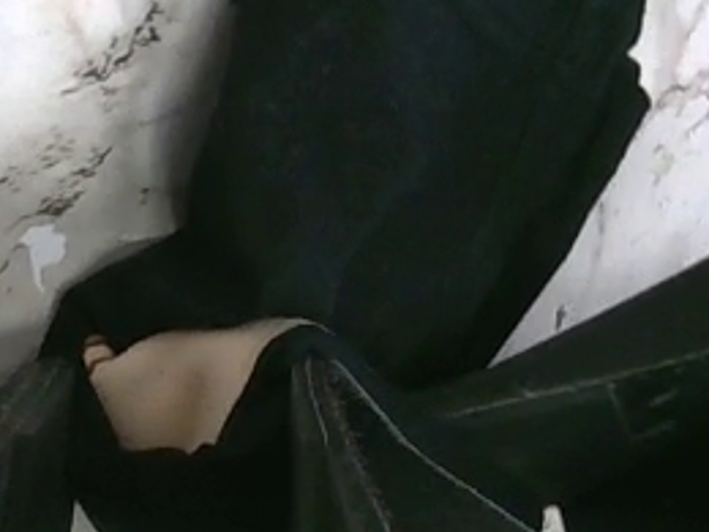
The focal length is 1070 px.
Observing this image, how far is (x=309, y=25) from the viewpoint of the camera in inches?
5.81

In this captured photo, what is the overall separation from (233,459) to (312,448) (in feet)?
0.10

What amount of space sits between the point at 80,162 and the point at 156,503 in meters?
0.05

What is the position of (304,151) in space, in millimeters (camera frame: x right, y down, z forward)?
(-7, -16, 151)

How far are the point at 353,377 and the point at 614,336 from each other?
5.8cm

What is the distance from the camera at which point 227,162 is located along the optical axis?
148mm

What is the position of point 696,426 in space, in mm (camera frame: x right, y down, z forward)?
(61, 29, 201)

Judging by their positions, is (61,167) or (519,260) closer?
(61,167)

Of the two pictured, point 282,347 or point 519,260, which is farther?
point 519,260

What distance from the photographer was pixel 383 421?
0.381 feet

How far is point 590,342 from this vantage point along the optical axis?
0.605 feet

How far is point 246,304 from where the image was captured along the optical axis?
0.492ft

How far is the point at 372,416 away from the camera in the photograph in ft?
0.39

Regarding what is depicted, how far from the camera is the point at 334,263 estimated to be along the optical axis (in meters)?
0.16

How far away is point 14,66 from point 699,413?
0.13 metres

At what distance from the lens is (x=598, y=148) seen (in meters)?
0.21

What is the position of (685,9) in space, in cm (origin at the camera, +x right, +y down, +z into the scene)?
(8.2, -6.4, 27.6)

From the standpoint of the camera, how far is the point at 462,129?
6.87 inches
